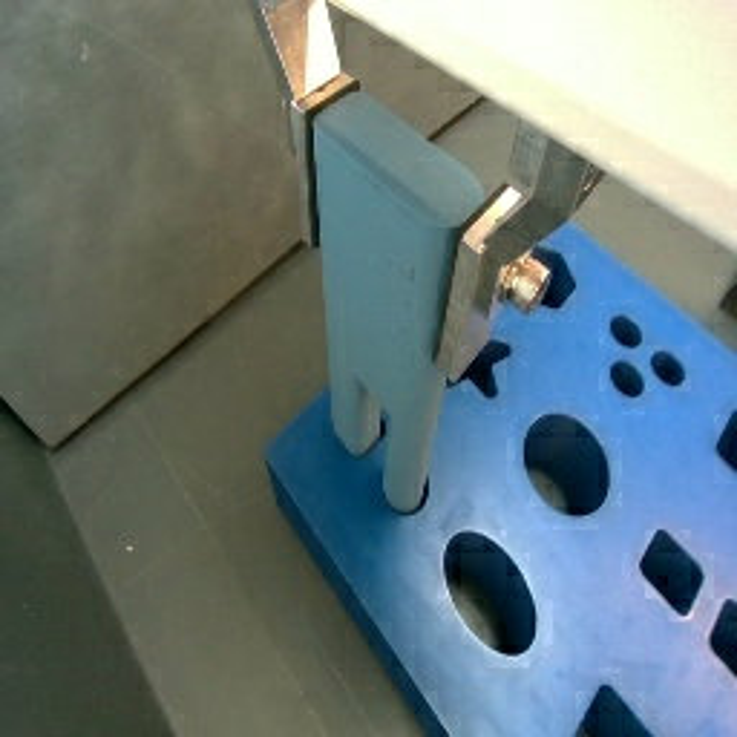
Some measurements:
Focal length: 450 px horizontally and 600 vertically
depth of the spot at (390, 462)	20 cm
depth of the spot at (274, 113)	33 cm
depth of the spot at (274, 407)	30 cm
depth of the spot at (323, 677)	23 cm
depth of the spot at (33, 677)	17 cm
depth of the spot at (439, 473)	23 cm
